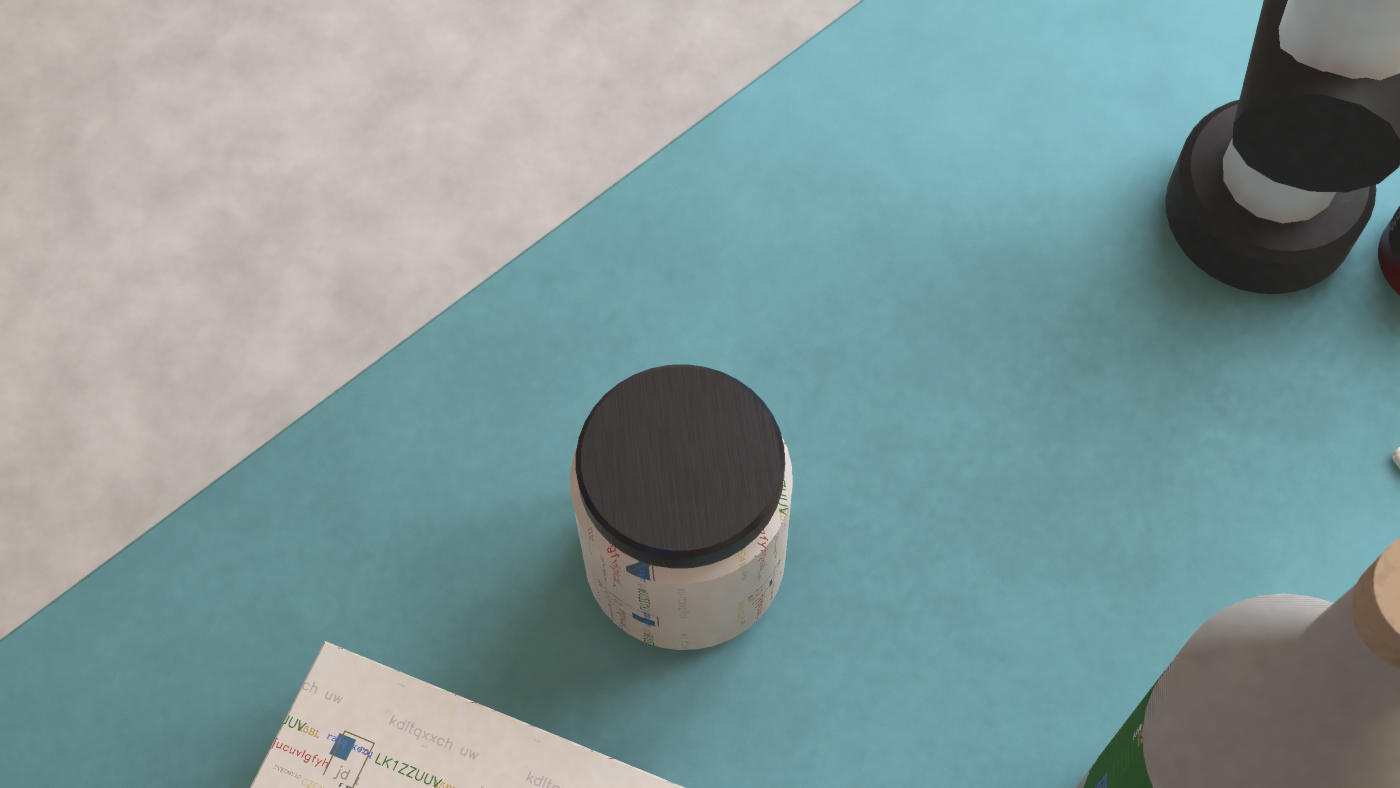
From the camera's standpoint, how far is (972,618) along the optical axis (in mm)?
749

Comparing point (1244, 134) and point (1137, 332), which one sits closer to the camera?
point (1244, 134)

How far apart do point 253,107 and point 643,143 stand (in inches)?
14.53

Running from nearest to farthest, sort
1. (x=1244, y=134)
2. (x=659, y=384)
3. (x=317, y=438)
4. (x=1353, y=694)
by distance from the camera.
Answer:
(x=1353, y=694) → (x=659, y=384) → (x=1244, y=134) → (x=317, y=438)

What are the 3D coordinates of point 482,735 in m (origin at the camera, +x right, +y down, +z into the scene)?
(-0.079, 0.124, 0.679)

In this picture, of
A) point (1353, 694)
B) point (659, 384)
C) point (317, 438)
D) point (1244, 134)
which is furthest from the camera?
point (317, 438)

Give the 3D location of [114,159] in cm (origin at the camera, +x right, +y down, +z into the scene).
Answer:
(-54.2, -21.7, 173.4)

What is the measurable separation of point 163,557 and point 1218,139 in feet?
1.56

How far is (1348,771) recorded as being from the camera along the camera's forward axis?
19.73 inches

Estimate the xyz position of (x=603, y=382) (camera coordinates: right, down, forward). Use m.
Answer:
(-0.041, -0.005, 0.794)

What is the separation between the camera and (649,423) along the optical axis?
67.0 cm

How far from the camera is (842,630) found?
29.43 inches

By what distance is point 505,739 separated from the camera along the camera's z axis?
67.8cm

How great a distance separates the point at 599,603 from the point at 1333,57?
13.60 inches

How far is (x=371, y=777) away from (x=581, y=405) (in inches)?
7.47

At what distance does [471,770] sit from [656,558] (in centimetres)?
10.5

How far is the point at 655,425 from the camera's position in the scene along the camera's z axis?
66.9 cm

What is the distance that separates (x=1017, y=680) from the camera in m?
0.74

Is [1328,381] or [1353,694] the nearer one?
[1353,694]

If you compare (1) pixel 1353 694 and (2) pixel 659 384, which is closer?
(1) pixel 1353 694

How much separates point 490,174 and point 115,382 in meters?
0.38

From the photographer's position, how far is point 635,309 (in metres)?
0.81

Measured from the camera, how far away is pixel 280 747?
677mm
